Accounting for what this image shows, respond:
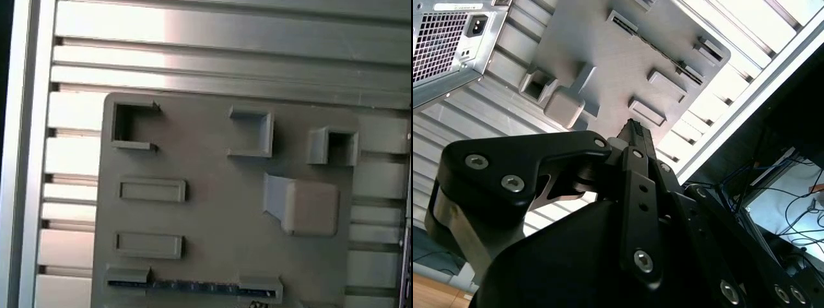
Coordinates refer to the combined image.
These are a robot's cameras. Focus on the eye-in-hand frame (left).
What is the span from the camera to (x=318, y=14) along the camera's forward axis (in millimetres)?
380

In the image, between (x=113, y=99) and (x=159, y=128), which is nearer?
(x=113, y=99)

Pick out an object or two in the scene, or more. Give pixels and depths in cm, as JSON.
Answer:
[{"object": "grey holder plate", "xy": [216, 222], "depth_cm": 37.0}]

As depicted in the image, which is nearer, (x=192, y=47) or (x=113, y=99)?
(x=113, y=99)

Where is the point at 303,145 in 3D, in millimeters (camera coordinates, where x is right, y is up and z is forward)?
(84, 7, 372)

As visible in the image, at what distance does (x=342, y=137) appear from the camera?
0.346 meters

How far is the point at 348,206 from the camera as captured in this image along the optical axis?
0.373m

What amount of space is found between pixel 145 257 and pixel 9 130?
162mm

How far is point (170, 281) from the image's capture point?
365mm

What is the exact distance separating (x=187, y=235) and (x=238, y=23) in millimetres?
189

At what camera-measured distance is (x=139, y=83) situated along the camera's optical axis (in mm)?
379

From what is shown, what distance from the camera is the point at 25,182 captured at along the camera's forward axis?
381mm

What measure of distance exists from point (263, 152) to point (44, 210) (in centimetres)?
19.7

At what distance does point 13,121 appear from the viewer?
0.377 meters

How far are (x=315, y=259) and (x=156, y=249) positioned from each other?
13.6cm

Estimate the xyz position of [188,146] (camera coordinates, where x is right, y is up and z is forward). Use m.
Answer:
(-0.014, 0.006, 0.371)

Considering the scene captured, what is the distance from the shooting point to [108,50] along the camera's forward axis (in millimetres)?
380
